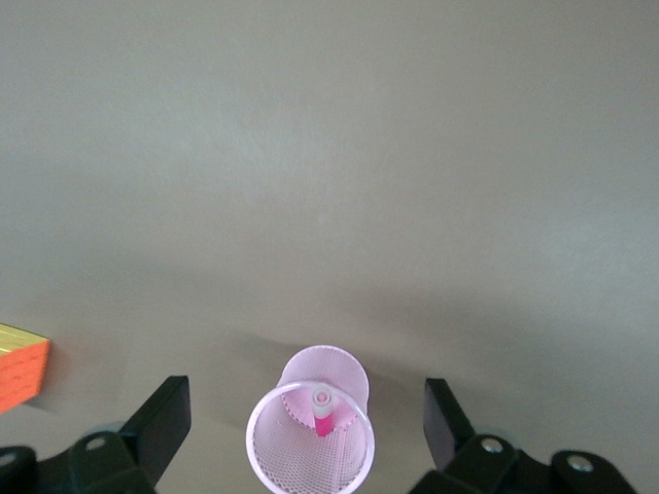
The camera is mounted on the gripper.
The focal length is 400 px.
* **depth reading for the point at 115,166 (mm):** 375
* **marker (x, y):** 324,413
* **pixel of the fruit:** Not in frame.
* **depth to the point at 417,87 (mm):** 347
